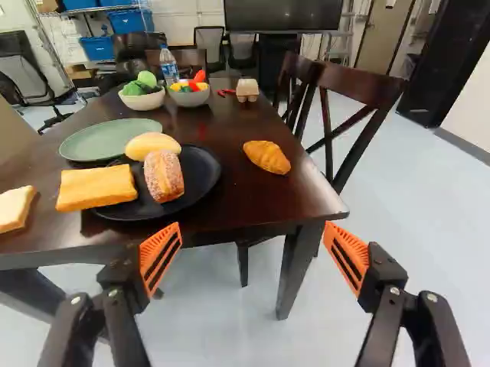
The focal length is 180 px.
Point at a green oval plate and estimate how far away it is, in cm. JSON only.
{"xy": [101, 141], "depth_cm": 52.7}
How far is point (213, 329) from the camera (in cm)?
77.3
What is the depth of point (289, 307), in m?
0.713
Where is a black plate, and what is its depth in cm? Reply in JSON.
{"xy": [201, 168], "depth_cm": 41.6}
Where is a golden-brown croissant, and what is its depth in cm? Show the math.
Location: (266, 154)
Endpoints: (260, 166), (275, 144)
Apparent span = √((275 - 260)² + (166 - 144)²) = 27 px
Physical span ≈ 6.0 cm
Depth = focal length × physical span / apparent span = 180 × 6.0 / 27 = 40.0 cm
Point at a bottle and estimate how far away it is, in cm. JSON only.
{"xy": [167, 60], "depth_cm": 73.6}
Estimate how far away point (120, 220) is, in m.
0.308
